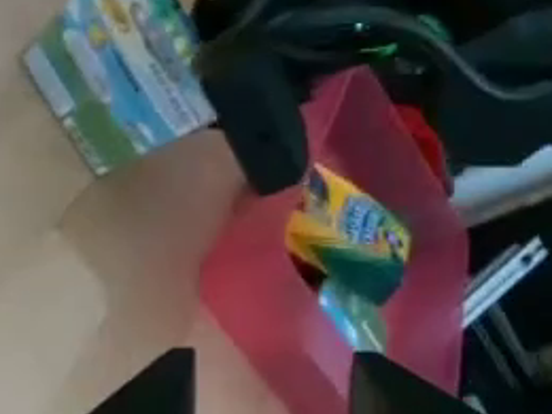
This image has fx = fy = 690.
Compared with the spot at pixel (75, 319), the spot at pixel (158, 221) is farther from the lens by 3 inches.
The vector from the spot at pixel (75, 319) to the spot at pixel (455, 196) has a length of 17 inches.
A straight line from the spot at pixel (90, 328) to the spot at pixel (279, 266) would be 4 inches long.
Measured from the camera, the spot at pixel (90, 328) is 12 inches away.
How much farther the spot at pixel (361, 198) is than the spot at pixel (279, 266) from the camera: 5 inches.
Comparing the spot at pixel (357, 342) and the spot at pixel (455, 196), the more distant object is the spot at pixel (455, 196).
